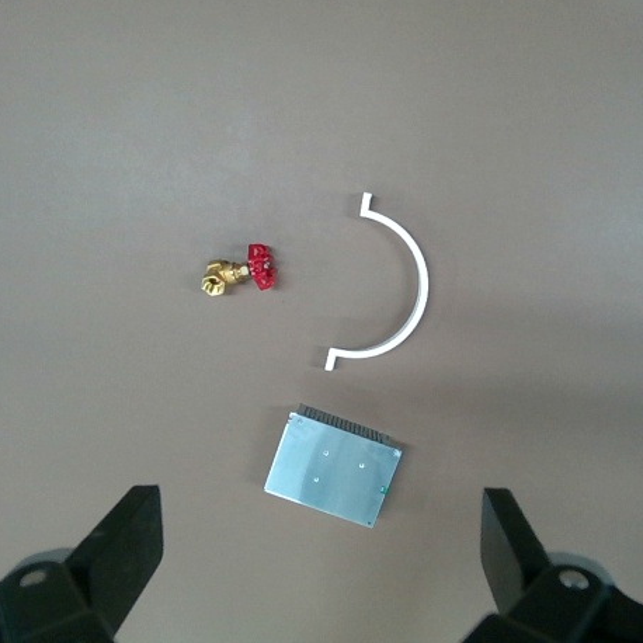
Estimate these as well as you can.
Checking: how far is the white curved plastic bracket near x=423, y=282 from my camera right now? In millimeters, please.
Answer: 592 millimeters
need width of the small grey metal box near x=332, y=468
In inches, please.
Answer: 5.1 inches
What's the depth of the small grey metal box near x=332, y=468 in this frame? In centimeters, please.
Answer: 60.3 centimeters
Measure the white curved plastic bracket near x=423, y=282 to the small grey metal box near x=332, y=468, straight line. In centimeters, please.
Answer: 22.8 centimeters
